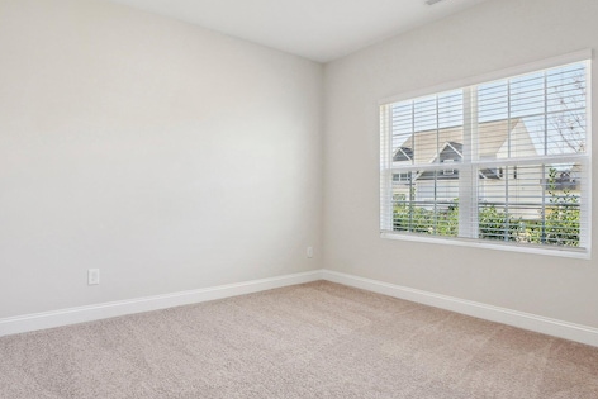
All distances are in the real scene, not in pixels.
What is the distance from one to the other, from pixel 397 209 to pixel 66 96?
323cm

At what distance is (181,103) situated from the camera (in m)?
3.64

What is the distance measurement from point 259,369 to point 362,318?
1.27 m

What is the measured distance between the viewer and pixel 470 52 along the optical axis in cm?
350

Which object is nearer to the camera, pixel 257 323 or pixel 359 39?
pixel 257 323

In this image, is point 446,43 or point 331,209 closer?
point 446,43

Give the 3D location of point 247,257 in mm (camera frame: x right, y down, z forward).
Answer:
(-555, 616, 4198)

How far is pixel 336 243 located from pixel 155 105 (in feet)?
8.42

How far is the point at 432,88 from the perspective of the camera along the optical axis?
3.77 metres

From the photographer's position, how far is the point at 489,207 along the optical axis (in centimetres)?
349

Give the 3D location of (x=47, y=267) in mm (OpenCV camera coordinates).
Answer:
(-1944, 527, 2935)

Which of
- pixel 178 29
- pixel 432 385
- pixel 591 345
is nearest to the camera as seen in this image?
pixel 432 385

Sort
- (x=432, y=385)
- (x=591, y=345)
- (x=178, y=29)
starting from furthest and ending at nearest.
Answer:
(x=178, y=29)
(x=591, y=345)
(x=432, y=385)

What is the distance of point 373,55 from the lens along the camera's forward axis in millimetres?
4276

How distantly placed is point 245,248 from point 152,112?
167cm

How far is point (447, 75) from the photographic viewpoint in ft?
12.0

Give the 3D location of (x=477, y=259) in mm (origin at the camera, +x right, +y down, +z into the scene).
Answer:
(1517, 505, 3531)

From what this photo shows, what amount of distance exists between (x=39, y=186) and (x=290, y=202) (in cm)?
254

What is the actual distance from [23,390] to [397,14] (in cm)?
389

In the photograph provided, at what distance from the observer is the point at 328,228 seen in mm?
4845

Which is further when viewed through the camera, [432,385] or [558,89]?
[558,89]

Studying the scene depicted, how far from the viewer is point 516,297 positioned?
10.8 feet

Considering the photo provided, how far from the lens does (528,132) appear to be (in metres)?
3.23
